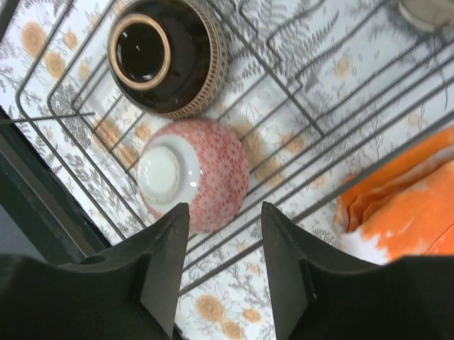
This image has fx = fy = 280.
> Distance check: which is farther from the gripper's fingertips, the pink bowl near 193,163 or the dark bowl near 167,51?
dark bowl
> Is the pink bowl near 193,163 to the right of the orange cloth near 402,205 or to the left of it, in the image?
left
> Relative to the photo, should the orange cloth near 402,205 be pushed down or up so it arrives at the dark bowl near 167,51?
up
